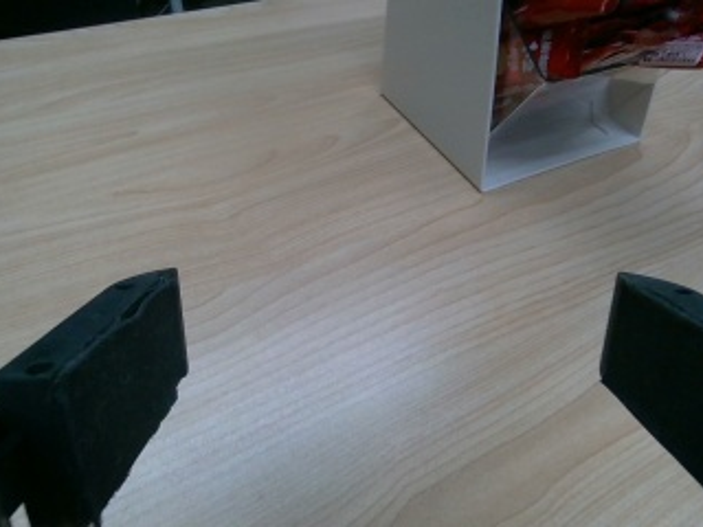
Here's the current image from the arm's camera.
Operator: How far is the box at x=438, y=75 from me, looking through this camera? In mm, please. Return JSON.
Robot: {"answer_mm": 285}
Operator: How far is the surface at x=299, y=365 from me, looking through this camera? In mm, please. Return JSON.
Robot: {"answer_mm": 205}
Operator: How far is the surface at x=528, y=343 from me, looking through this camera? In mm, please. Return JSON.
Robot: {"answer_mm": 218}
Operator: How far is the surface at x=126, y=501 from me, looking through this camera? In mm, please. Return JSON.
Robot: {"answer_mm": 166}
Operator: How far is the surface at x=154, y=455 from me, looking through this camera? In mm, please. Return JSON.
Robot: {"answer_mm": 177}
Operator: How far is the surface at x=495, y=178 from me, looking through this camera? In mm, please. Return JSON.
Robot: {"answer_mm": 292}
